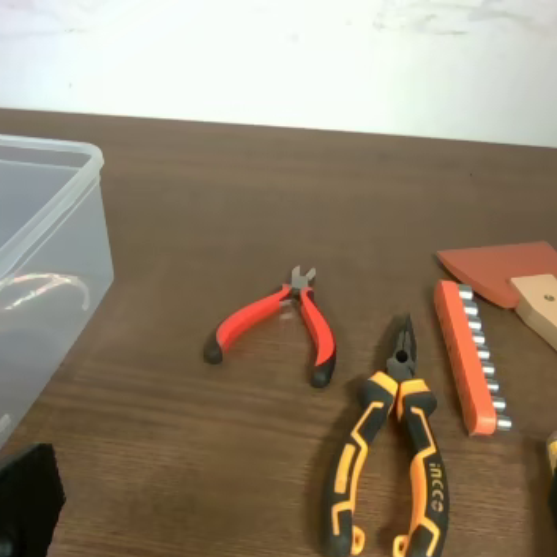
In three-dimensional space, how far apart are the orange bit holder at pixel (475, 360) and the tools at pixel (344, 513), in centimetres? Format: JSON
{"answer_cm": 12.8}

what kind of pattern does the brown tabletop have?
wood grain

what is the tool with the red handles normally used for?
cutting wire

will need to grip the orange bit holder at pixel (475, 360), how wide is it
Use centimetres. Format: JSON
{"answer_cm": 2.4}

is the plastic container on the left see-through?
yes, it's clear

